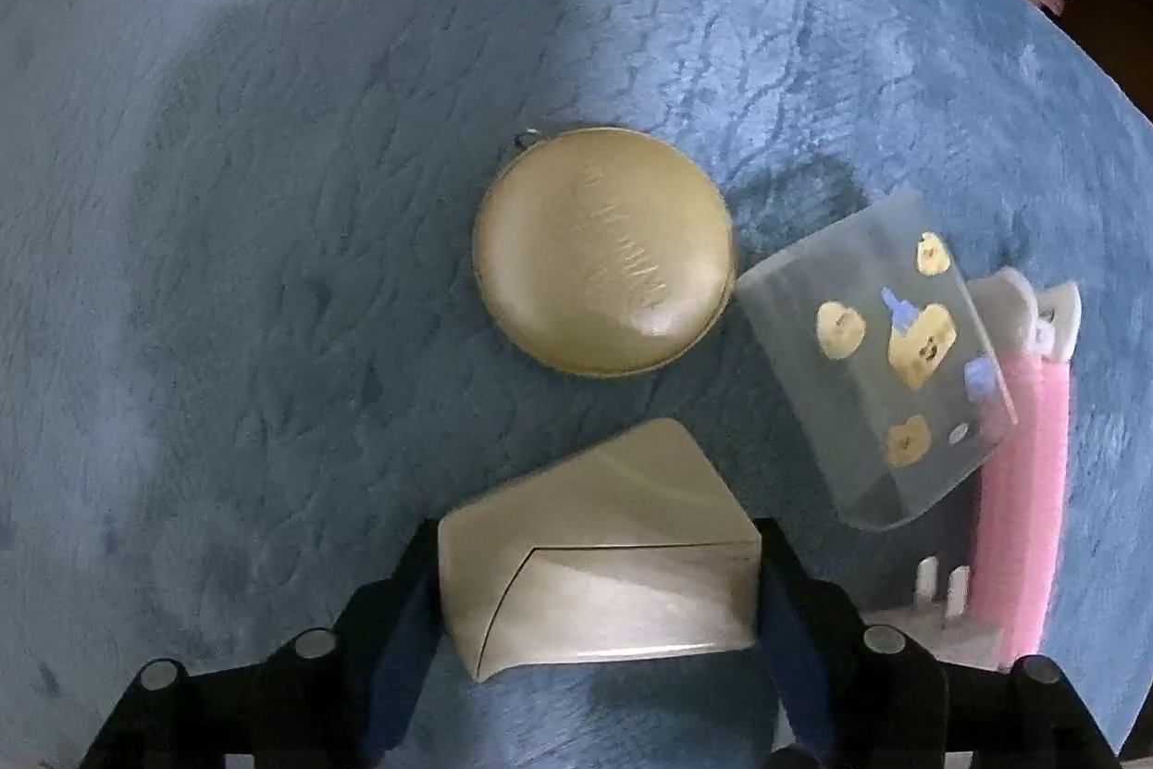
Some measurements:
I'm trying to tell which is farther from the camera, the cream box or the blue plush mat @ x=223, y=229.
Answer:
the blue plush mat
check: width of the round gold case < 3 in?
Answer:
yes
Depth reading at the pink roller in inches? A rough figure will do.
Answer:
4 in
